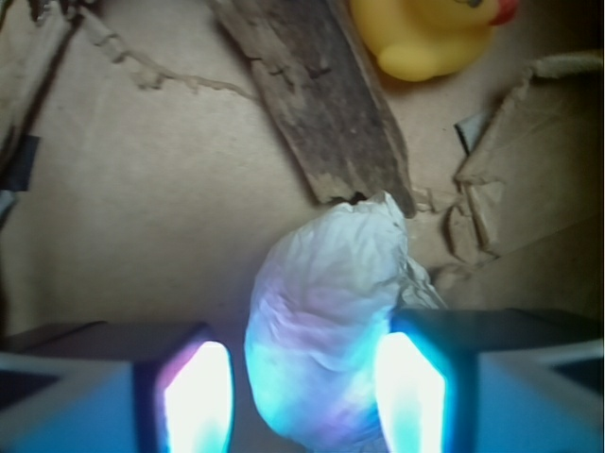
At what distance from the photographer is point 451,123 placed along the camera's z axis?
0.250 feet

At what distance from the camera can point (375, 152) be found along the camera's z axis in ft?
0.218

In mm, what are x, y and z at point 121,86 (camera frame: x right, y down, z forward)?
(-39, -34, 70)

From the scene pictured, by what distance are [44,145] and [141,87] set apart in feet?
0.089

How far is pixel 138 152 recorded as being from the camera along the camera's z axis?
0.072m

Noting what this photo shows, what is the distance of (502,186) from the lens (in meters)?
0.078

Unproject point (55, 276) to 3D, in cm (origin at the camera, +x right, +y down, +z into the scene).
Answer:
(-5.8, 1.1, 7.4)

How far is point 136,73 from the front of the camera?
0.070m

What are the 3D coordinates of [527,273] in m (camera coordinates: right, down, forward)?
(0.065, 0.011, 0.080)

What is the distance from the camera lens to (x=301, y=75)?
63 mm

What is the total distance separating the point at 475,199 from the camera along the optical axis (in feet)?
0.254

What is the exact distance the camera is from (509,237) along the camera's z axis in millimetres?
79

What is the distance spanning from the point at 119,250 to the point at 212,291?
0.080 feet

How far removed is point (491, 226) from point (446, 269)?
16 mm

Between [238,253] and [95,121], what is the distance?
0.046 metres

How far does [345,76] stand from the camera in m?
0.062
